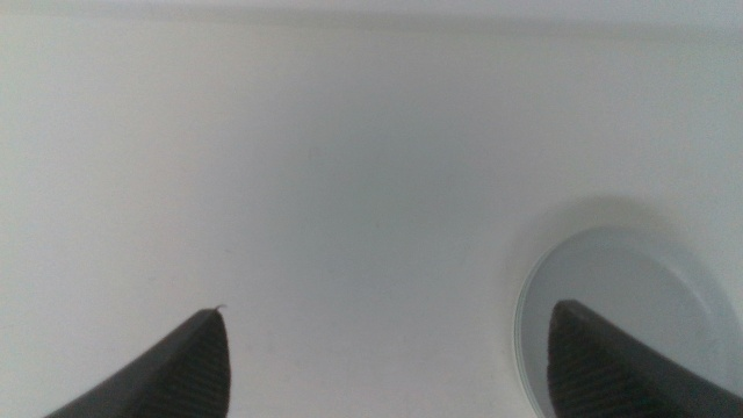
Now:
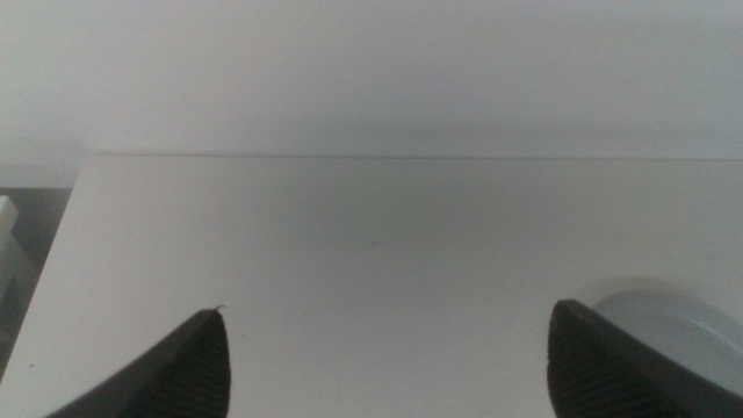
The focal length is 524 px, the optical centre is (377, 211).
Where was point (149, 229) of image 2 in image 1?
[7, 122]
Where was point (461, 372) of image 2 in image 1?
[407, 310]
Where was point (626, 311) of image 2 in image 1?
[593, 231]
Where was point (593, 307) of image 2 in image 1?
[559, 225]
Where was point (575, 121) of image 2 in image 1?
out of view
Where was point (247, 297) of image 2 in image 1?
[151, 222]
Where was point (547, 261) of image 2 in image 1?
[515, 167]
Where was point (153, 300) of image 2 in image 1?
[27, 227]
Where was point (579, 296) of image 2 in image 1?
[546, 213]
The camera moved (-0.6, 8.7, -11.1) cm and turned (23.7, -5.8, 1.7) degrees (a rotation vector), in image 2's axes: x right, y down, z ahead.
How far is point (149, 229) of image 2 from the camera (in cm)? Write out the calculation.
Same point in image 1: (7, 122)
Lens distortion: small
Without the rotation = (7, 122) rotated by (-23.7, 5.8, -1.7) degrees = (76, 351)
Parallax in y = 351 − 229 = 122 px
Pixels from centre = 351 − 211 = 140 px
Depth = (focal length × move down − pixels from centre × move ahead) ÷ parallax = (524 × 8.7 − 140 × (-11.1)) ÷ 122 = (4558.8 − (-1554)) ÷ 122 = 6112.8 ÷ 122 = 50.1 cm
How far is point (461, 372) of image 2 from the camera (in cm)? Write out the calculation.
Same point in image 1: (407, 310)
Lens distortion: small
Without the rotation = (407, 310) rotated by (-23.7, 5.8, -1.7) degrees = (480, 571)
Parallax in y = 571 − 372 = 199 px
Pixels from centre = 571 − 211 = 360 px
Depth = (focal length × move down − pixels from centre × move ahead) ÷ parallax = (524 × 8.7 − 360 × (-11.1)) ÷ 199 = (4558.8 − (-3996)) ÷ 199 = 8554.8 ÷ 199 = 43.0 cm
